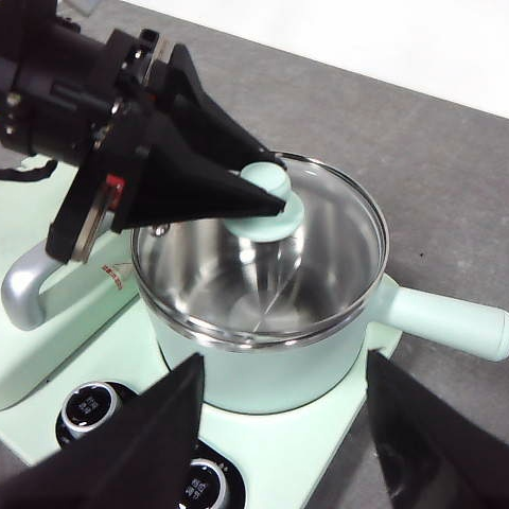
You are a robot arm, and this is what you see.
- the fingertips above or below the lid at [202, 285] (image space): below
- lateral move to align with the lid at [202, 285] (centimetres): left: 5.6
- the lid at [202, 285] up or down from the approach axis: down
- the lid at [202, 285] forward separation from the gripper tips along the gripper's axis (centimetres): 19.1
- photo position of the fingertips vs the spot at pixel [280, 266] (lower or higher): lower
